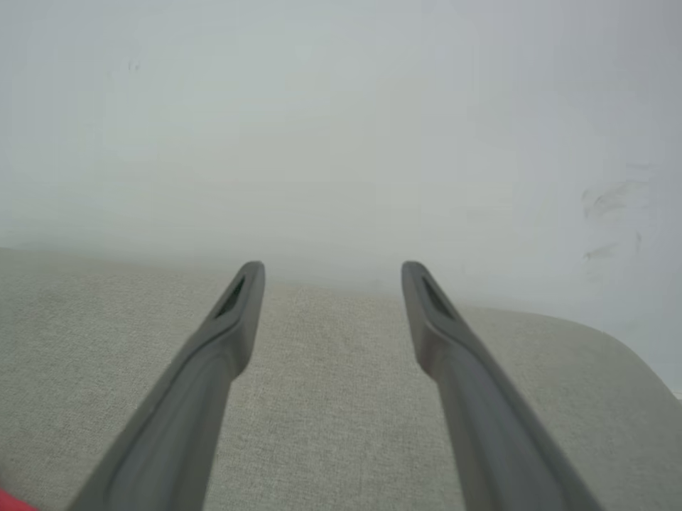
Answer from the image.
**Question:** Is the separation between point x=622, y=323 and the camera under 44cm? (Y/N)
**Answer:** N.

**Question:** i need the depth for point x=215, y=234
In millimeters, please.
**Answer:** Approximately 637mm.

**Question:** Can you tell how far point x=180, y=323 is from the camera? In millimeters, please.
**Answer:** Approximately 378mm.

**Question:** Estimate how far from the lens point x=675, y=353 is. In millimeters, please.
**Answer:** Approximately 650mm.

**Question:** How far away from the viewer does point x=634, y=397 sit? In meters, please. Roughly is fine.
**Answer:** Approximately 0.35m.

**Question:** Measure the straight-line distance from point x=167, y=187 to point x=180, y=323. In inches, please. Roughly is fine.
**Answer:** Approximately 13in.

